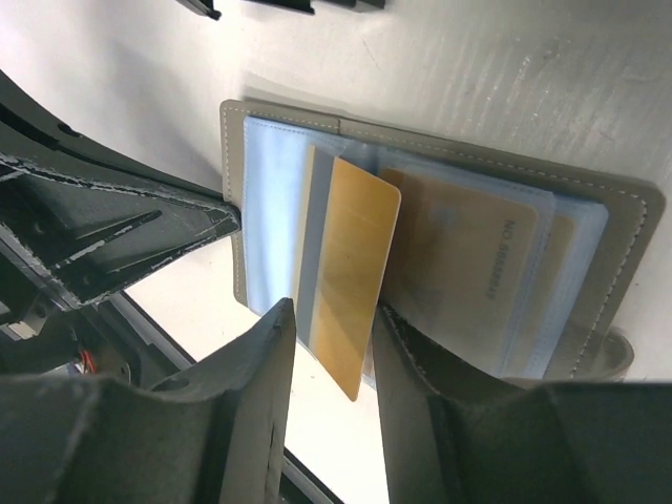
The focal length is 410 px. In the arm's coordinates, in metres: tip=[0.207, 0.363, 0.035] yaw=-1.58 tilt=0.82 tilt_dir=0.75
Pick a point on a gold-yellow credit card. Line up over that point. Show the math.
Gold-yellow credit card: pixel (352, 273)
Spot straight below the gripper: (340, 299)
Gap right in the image ≈ 0.005 m
Gap up in the image ≈ 0.011 m
Image right, in the arm's axes = (cos(yaw), sin(yaw)) = (cos(-1.58), sin(-1.58)) = (-0.009, -1.000)
Image up, in the arm's axes = (-sin(yaw), cos(yaw)) = (1.000, -0.009)
Move = gap right × image right + gap up × image up = 0.005 × (-0.009, -1.000) + 0.011 × (1.000, -0.009) = (0.011, -0.005) m
Target = tip + move = (0.207, 0.363) + (0.011, -0.005) = (0.218, 0.358) m
Length of the move = √(0.011² + (-0.005)²) = 0.012 m
Lined up already (within 0.02 m)? 0.012 < 0.02, so yes
